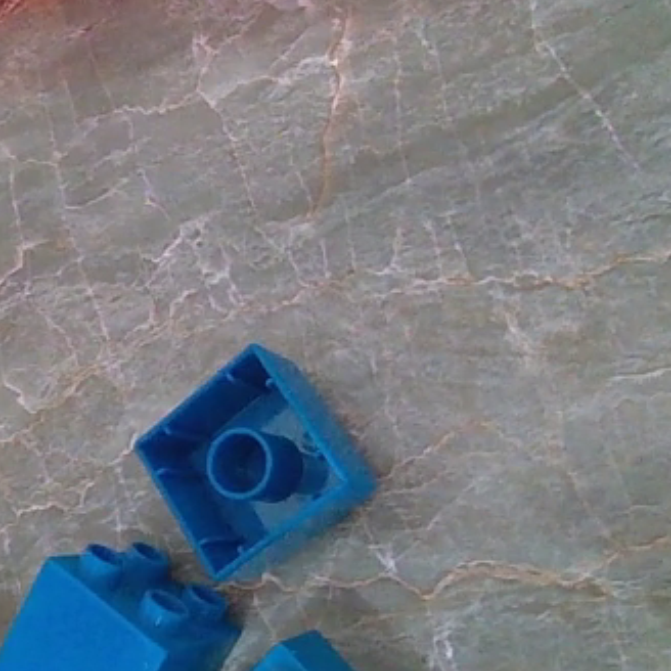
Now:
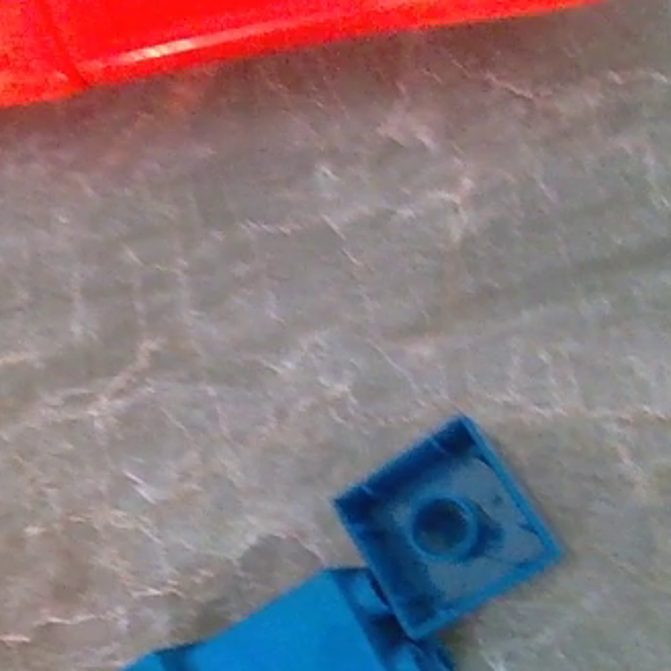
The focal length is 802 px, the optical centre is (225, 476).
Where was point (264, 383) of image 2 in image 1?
[144, 276]
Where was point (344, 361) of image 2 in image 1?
[224, 246]
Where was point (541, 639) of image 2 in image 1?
[429, 526]
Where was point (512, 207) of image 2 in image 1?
[392, 67]
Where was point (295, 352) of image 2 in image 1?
[174, 241]
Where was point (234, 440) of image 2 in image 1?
[113, 340]
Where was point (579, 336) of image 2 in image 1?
[463, 200]
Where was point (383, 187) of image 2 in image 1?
[260, 56]
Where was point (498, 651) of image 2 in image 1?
[385, 542]
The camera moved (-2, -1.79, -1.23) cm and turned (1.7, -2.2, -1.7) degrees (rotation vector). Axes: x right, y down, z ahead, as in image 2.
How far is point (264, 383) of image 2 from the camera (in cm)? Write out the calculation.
In image 1: (144, 276)
Lens distortion: small
Without the rotation = (144, 276) rotated by (-1.7, 2.2, 1.7) degrees = (181, 300)
Parallax in x = 181 - 264 = -83 px
Pixels from centre = 181 - 225 = -44 px
Depth = (focal length * move right - pixels from centre * move ahead) / parallax = (802 * (-2) - (-44) * (-1.23)) / (-83) = (-1604 - 54.12) / (-83) = -1658.12 / (-83) = 20.0 cm
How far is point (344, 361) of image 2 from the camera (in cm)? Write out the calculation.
In image 1: (224, 246)
Lens distortion: small
Without the rotation = (224, 246) rotated by (-1.7, 2.2, 1.7) degrees = (261, 272)
Parallax in y = 272 - 361 = -89 px
Pixels from centre = 272 - 476 = -204 px
Depth = (focal length * move down - pixels from centre * move ahead) / parallax = (802 * (-1.79) - (-204) * (-1.23)) / (-89) = (-1435.58 - 250.92) / (-89) = -1686.5 / (-89) = 18.9 cm
